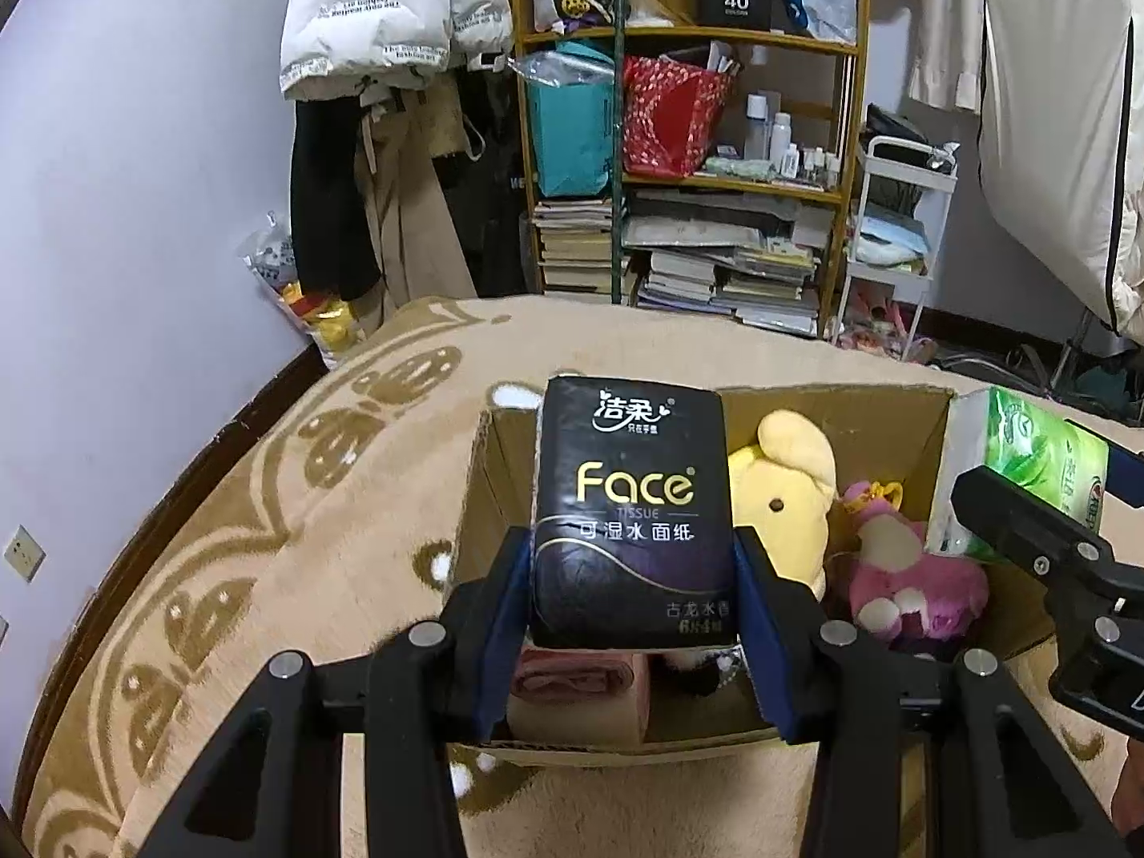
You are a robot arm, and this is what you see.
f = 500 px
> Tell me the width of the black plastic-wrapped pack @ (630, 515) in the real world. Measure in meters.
Looks like 0.045 m.
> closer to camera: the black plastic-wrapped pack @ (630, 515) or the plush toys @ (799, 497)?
Going with the black plastic-wrapped pack.
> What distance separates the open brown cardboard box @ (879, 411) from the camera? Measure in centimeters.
23.5 cm or so.
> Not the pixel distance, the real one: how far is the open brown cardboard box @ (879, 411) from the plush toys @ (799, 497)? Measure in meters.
About 0.068 m.
